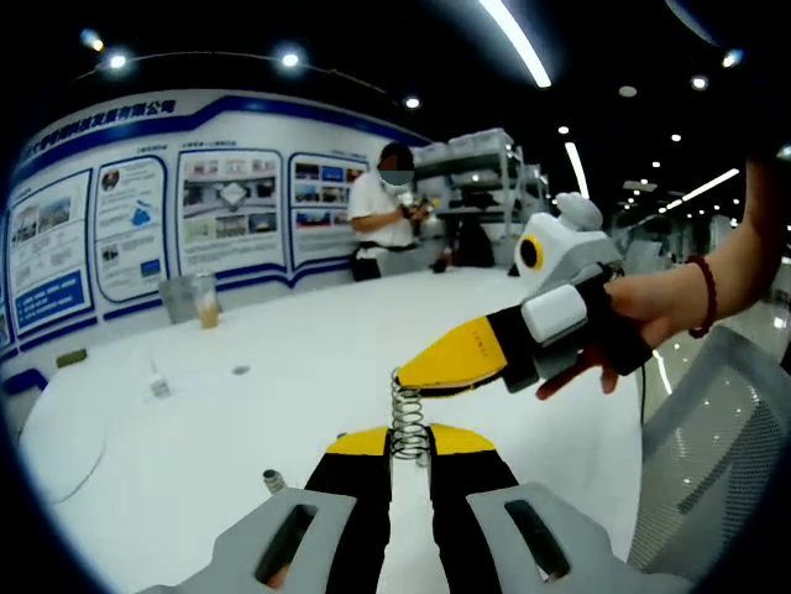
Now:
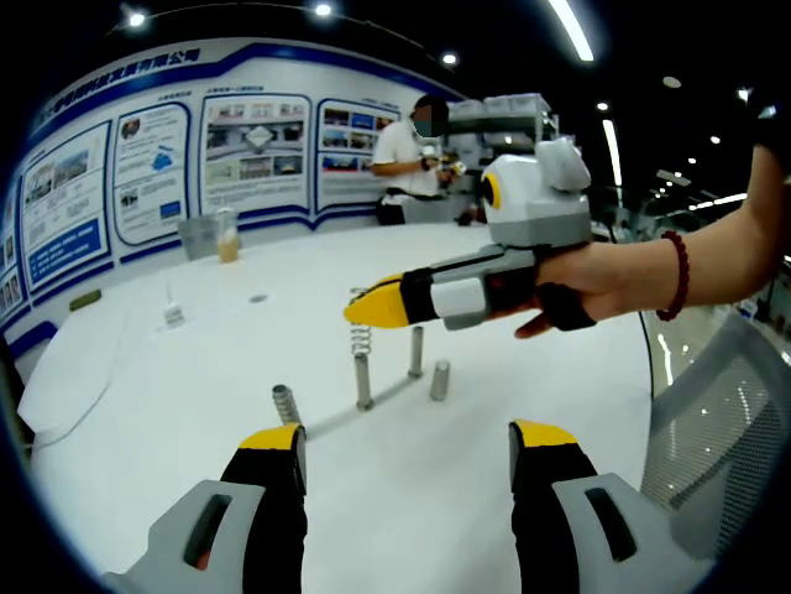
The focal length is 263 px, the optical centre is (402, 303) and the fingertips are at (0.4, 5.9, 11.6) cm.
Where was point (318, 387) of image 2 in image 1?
[307, 466]
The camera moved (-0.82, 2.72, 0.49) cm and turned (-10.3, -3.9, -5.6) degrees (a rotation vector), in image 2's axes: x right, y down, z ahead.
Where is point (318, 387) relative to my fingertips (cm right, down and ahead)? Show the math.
In image 1: (307, 466)
Lens distortion: too large to triangulate
Estimated depth ≈ 25.0 cm
Right of the camera ≈ -8.6 cm
Down from the camera ≈ 8.7 cm
Offset = (right, down, depth) - fingertips = (-8.6, 8.7, 25.0) - (0.4, 5.9, 11.6) = (-9.0, 2.8, 13.4) cm
Between the fingers? no
